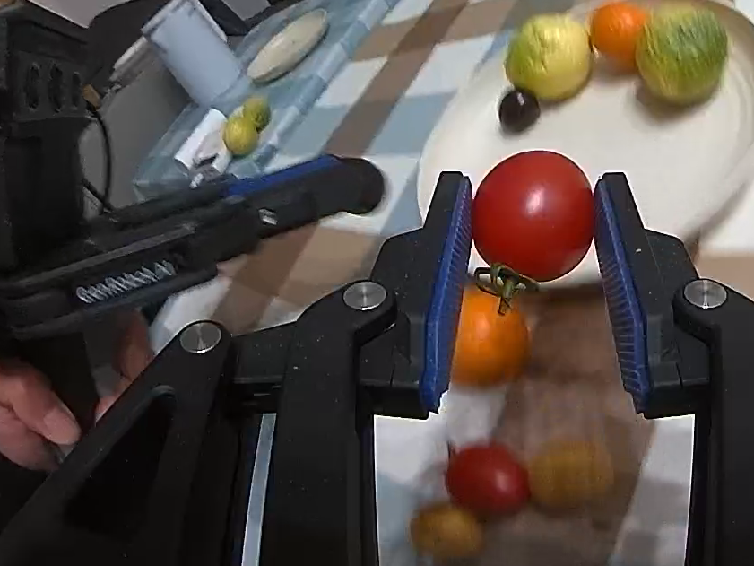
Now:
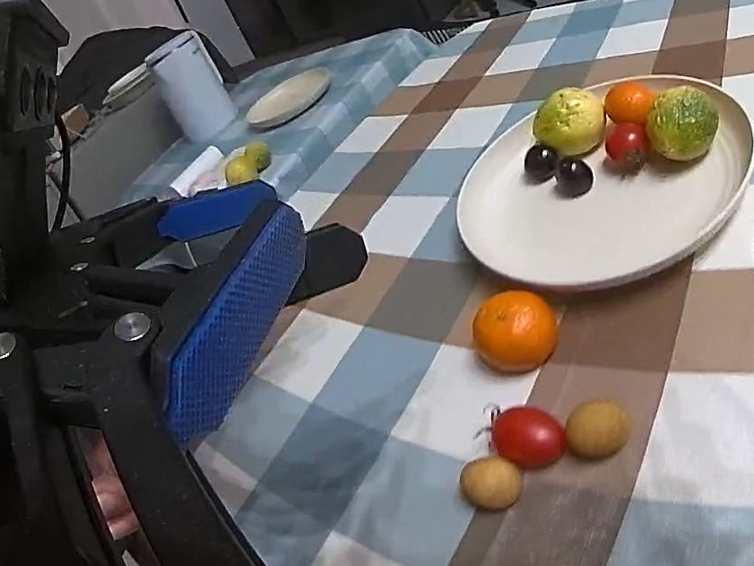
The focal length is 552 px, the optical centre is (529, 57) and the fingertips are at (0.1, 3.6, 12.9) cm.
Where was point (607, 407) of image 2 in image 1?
[576, 449]
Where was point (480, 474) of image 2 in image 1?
[434, 525]
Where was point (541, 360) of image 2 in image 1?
[512, 375]
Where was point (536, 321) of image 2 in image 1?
[499, 329]
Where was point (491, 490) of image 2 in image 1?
[447, 543]
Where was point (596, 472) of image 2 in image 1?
[571, 521]
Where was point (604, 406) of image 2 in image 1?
[573, 448]
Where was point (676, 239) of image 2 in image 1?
[678, 210]
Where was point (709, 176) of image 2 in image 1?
[721, 120]
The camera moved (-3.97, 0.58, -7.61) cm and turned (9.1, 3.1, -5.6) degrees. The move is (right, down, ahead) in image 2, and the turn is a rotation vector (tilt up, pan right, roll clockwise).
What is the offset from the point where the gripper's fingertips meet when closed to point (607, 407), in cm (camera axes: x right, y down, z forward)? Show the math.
Same point in image 1: (576, 449)
Lens distortion: too large to triangulate
Estimated depth ≈ 20.4 cm
Right of the camera ≈ 3.4 cm
Down from the camera ≈ 15.3 cm
From the fingertips = (right, down, depth) - fingertips = (3.4, 15.3, 20.4) - (0.1, 3.6, 12.9) = (3.3, 11.7, 7.5) cm
Between the fingers? no
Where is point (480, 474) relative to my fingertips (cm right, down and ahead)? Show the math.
Same point in image 1: (434, 525)
Lens distortion: too large to triangulate
Estimated depth ≈ 18.8 cm
Right of the camera ≈ -2.2 cm
Down from the camera ≈ 18.1 cm
From the fingertips = (right, down, depth) - fingertips = (-2.2, 18.1, 18.8) - (0.1, 3.6, 12.9) = (-2.3, 14.5, 5.9) cm
Between the fingers? no
